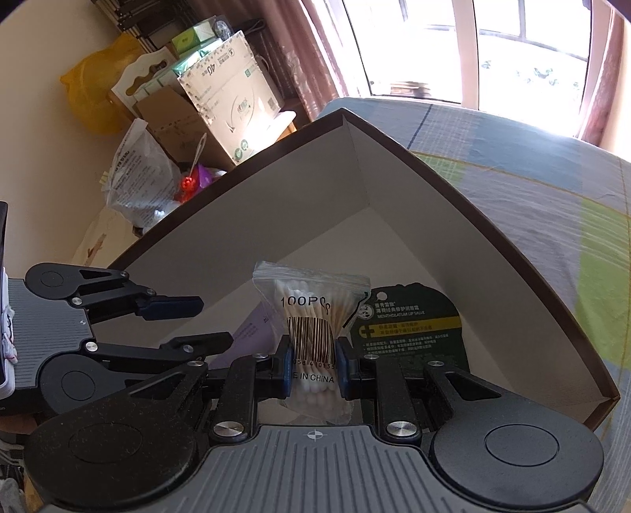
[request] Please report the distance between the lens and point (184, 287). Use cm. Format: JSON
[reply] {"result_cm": 25.8}
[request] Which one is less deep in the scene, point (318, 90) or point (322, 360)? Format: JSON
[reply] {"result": "point (322, 360)"}
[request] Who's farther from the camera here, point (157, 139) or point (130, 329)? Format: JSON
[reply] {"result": "point (157, 139)"}
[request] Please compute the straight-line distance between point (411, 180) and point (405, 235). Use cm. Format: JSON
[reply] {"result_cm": 8.0}
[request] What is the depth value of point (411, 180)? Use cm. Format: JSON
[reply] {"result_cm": 17.0}
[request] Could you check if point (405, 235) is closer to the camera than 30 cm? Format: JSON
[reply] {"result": true}
